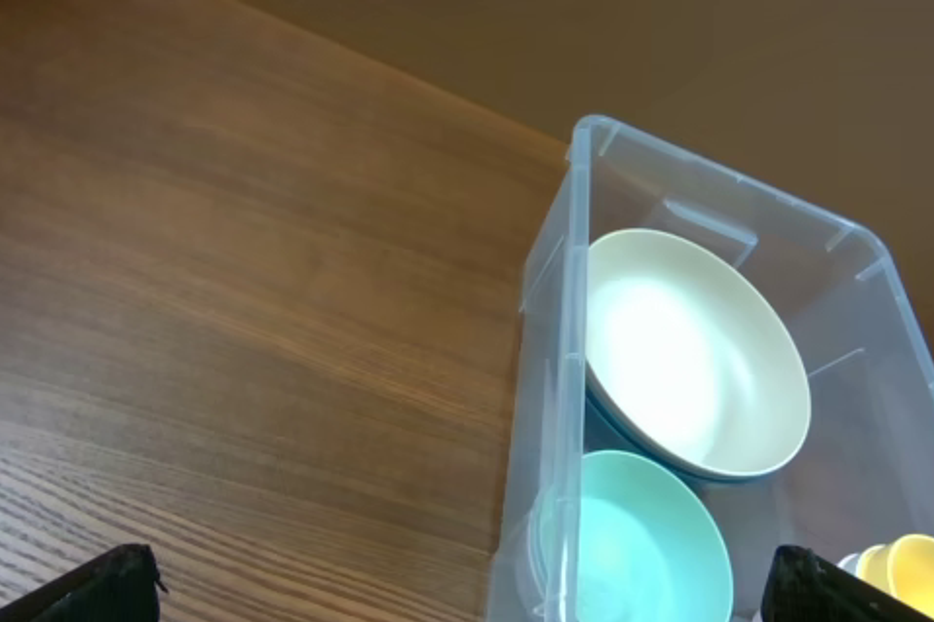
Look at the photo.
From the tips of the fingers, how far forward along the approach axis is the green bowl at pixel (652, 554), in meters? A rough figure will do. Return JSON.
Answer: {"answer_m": 0.23}
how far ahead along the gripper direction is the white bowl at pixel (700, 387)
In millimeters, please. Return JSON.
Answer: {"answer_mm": 366}
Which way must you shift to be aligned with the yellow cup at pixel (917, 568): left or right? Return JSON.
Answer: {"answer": "right"}
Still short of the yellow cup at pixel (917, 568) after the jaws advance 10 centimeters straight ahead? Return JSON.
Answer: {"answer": true}
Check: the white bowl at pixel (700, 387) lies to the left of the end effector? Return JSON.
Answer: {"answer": false}
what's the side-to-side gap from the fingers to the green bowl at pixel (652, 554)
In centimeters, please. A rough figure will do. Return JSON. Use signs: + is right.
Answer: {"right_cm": 12}
